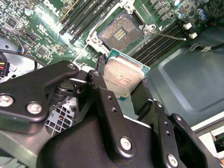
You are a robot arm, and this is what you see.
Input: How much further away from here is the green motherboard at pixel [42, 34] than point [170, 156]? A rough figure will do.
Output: The green motherboard at pixel [42, 34] sits 159 mm further back.
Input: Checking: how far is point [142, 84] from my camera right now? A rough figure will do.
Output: Around 146 mm.
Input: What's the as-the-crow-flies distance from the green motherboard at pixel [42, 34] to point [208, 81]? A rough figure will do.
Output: ~257 mm
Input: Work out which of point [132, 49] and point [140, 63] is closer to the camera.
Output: Should be point [140, 63].
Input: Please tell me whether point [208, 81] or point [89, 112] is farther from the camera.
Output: Farther: point [208, 81]
